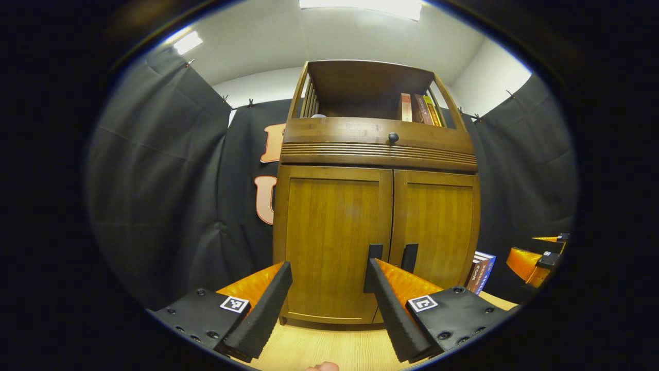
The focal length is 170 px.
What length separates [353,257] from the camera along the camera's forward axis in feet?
1.123

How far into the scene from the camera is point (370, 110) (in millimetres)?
801

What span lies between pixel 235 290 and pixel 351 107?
3.120 ft

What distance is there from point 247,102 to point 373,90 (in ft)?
3.274

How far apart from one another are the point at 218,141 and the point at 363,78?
3.028 ft

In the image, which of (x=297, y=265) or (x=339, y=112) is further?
(x=339, y=112)

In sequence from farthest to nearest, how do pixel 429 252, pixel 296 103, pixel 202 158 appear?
pixel 202 158, pixel 296 103, pixel 429 252

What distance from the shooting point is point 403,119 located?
537 mm

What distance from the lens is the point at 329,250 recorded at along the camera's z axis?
1.144 ft

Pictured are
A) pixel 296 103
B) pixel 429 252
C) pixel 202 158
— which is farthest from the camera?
pixel 202 158

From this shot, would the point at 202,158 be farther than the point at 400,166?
Yes

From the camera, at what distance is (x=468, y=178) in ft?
1.079

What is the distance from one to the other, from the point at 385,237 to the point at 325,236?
0.450 feet

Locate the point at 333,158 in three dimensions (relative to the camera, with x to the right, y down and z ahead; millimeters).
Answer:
(13, -78, 376)

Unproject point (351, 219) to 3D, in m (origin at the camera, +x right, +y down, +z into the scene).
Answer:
(0.052, 0.078, 0.355)

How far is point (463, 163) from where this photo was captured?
34.1cm

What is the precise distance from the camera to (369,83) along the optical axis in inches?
24.53

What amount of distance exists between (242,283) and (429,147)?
18.61 inches

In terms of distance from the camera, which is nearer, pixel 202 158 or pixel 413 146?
pixel 413 146

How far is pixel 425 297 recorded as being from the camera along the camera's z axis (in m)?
0.065

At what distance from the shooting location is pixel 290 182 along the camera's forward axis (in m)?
0.373

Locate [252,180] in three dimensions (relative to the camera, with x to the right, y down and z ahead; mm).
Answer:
(-459, -54, 919)

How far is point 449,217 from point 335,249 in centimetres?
30.2
